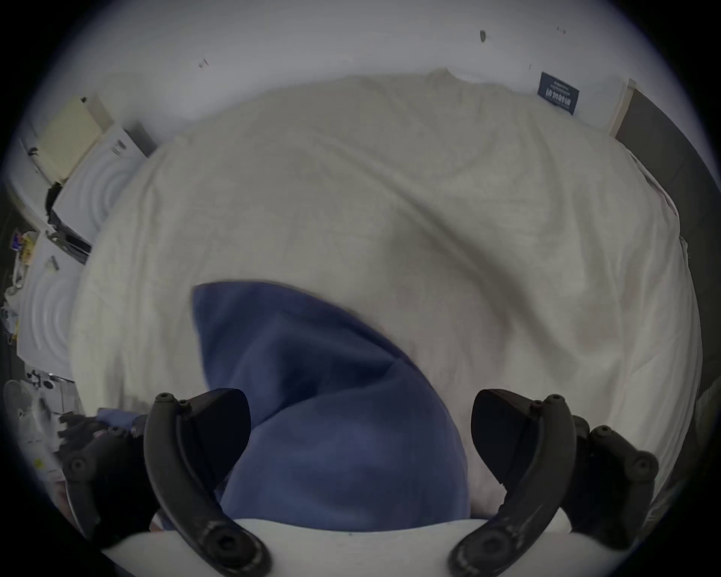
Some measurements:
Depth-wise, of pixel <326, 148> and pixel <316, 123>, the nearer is pixel <326, 148>.
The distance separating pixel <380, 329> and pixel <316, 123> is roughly 33.0 cm.
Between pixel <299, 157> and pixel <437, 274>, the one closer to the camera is pixel <437, 274>.
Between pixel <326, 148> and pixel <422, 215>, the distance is 16.3 cm.
